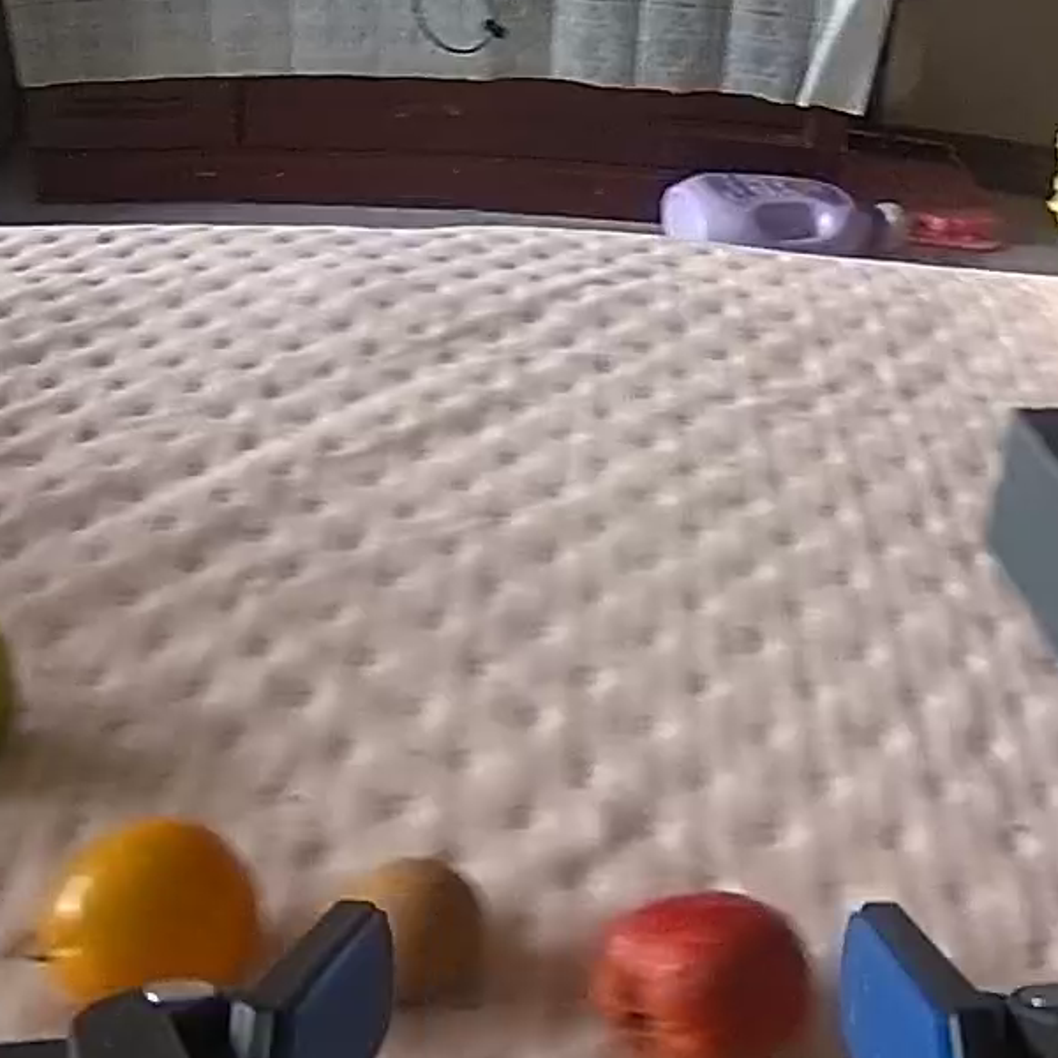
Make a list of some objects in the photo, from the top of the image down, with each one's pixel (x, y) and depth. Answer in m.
orange fruit: [143, 903]; 0.205 m
brown kiwi: [434, 916]; 0.217 m

